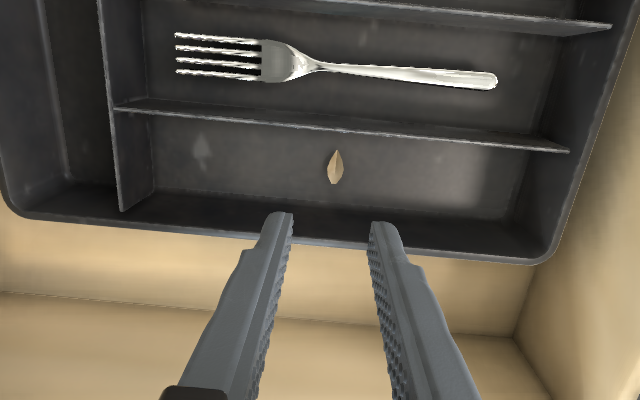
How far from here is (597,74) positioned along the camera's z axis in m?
0.21

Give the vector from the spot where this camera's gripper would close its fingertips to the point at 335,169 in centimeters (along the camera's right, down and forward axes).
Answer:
(0.7, -3.8, 10.1)

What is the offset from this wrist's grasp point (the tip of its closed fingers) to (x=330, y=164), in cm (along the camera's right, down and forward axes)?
(0.3, -4.1, 9.7)

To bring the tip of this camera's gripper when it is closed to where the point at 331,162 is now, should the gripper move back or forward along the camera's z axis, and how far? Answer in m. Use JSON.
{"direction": "forward", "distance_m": 0.097}

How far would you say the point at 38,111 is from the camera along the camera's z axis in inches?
9.74

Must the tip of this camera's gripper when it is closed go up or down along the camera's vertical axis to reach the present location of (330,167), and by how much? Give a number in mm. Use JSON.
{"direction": "up", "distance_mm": 39}

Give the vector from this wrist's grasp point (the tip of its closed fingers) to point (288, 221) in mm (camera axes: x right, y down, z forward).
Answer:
(-18, -6, -12)

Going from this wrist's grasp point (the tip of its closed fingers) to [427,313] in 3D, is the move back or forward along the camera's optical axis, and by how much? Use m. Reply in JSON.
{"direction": "back", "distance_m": 0.065}

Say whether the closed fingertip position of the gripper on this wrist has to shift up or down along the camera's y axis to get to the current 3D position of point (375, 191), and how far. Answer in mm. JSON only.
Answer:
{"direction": "up", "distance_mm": 22}

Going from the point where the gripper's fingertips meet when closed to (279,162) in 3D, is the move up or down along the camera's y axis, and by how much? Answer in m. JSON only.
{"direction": "up", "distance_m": 0.043}

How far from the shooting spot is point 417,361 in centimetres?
8.6

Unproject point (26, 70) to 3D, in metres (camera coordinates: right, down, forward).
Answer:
(-0.188, -0.083, 0.235)

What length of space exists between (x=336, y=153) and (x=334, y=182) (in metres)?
0.02

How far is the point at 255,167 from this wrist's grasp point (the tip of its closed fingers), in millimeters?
123

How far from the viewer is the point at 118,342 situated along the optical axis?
0.28m

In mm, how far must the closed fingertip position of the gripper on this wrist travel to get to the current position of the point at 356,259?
139

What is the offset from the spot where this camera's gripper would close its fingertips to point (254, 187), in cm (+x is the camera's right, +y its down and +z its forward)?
(-5.4, -2.5, 11.0)

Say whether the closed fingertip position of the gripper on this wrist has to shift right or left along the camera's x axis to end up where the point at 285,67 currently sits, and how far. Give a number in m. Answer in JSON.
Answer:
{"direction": "left", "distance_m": 0.026}
